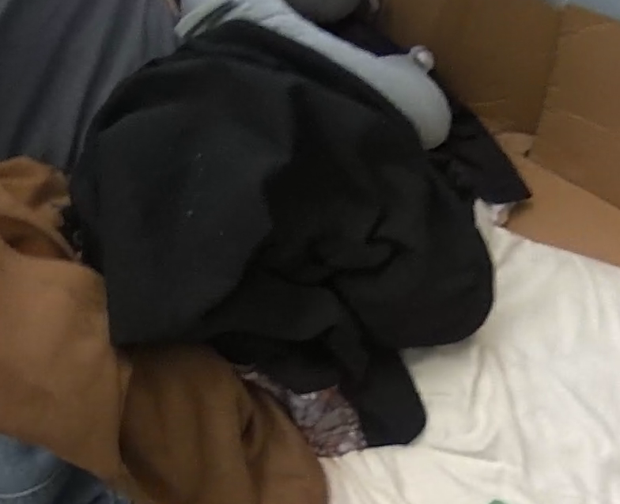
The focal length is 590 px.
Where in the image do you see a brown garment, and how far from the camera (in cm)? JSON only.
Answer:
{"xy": [156, 394], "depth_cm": 33.7}

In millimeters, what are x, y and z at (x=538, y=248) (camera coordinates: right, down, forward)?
(229, -10, 566)

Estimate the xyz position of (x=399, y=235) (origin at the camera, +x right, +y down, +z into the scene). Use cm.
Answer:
(6.1, -1.2, 40.1)

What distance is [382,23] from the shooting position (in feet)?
2.220

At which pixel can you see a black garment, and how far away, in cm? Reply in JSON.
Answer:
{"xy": [282, 220], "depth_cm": 37.3}

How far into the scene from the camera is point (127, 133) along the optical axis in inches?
14.20

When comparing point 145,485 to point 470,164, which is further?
point 470,164

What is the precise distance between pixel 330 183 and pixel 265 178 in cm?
5.3

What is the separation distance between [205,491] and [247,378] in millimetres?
80

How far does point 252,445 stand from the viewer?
1.250 ft

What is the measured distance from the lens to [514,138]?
0.701 metres

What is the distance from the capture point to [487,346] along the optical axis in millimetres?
477

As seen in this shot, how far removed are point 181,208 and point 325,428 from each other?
189 mm

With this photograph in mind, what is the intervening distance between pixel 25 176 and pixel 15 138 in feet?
0.143

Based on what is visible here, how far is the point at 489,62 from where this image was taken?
64.8 centimetres

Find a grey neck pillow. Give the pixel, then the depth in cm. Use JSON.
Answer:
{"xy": [282, 6], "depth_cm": 49.0}

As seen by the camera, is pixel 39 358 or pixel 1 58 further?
pixel 1 58

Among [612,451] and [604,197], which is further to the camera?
[604,197]

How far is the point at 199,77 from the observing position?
39.8 centimetres

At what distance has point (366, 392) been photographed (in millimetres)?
422
